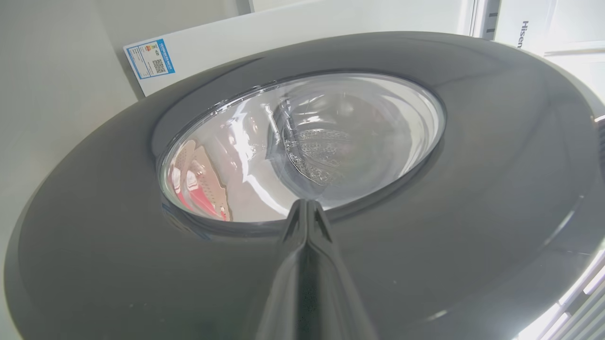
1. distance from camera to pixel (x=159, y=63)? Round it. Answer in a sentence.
In camera coordinates, pixel (x=159, y=63) has a depth of 46 cm.
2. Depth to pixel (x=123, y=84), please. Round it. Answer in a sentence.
Along the camera's viewing axis, pixel (x=123, y=84) is 50 cm out.
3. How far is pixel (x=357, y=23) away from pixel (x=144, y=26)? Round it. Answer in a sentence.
The actual distance between pixel (x=357, y=23) and pixel (x=144, y=26) is close to 43 cm.
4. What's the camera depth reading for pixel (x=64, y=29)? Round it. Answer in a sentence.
As far as I can tell, pixel (x=64, y=29) is 40 cm from the camera.
